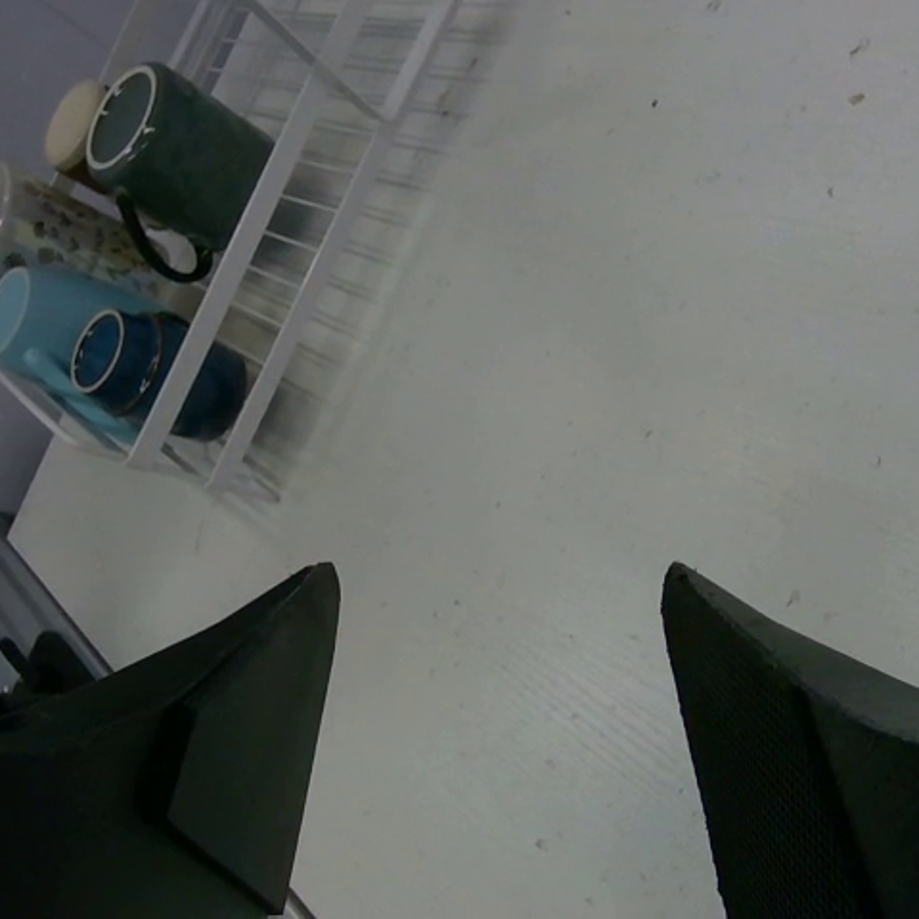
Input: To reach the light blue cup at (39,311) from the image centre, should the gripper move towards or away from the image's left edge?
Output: towards
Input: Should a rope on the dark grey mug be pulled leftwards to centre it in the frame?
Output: no
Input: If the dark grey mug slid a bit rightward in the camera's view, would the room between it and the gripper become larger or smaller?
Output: smaller
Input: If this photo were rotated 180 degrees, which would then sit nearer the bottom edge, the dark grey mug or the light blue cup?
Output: the dark grey mug
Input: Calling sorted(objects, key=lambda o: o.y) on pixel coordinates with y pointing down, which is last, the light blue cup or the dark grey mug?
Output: the light blue cup
